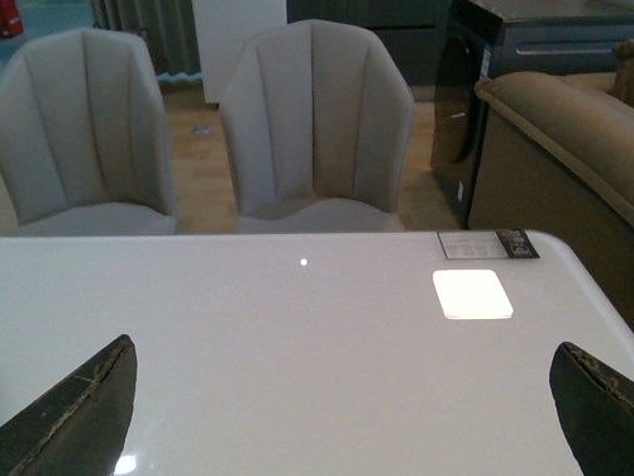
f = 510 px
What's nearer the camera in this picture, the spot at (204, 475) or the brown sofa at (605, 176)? spot at (204, 475)
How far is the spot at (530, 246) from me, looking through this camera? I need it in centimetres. 78.4
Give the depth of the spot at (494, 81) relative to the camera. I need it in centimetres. 176.9
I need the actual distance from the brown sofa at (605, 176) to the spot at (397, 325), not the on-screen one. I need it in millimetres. 819
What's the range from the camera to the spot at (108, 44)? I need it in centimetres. 119.7
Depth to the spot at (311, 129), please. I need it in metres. 1.335
